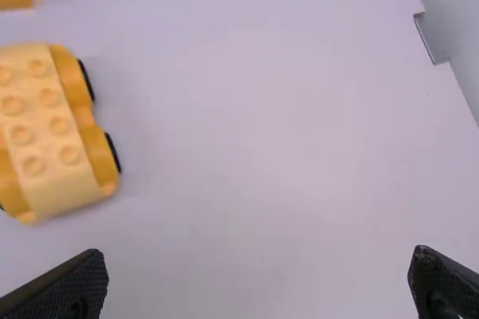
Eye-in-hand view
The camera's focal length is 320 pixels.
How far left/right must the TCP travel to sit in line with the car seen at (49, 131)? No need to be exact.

10 centimeters to the left, approximately.

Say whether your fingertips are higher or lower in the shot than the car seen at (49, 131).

The fingertips are lower in the shot.

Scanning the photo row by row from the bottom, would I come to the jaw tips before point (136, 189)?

Yes.

